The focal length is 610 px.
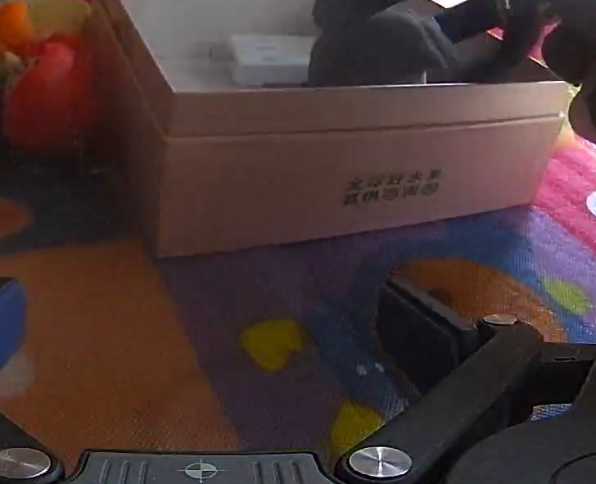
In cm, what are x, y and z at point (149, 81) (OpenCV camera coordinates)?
(-5.4, -5.9, 21.5)

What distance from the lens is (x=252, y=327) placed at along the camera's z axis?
0.694 feet

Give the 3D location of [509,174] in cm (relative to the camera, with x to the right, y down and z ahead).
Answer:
(10.4, -2.9, 28.6)

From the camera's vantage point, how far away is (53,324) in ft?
0.638

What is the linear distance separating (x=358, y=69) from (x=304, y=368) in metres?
0.129

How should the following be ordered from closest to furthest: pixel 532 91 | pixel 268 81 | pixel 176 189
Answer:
pixel 176 189 < pixel 532 91 < pixel 268 81

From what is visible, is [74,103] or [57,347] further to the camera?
[74,103]

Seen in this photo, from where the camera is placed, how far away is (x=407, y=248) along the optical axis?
0.262 m

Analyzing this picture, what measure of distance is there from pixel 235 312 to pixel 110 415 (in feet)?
0.200

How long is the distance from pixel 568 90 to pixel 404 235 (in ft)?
0.360

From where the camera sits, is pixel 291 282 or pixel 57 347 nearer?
pixel 57 347

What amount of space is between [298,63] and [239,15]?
56mm

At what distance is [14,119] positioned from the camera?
0.239 meters

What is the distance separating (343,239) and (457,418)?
0.183m

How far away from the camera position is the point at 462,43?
11.24 inches

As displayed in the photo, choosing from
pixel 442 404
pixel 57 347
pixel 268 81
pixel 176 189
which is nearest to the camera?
pixel 442 404

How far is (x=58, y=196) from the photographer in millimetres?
248

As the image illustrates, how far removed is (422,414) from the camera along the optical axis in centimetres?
8.0

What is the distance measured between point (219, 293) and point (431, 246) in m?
0.100

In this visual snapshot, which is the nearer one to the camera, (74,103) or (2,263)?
(2,263)

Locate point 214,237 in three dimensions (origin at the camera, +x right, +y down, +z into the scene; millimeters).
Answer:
(-32, -1, 232)

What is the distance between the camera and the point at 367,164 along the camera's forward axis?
24.0cm

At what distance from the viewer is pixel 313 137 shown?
22.1 cm
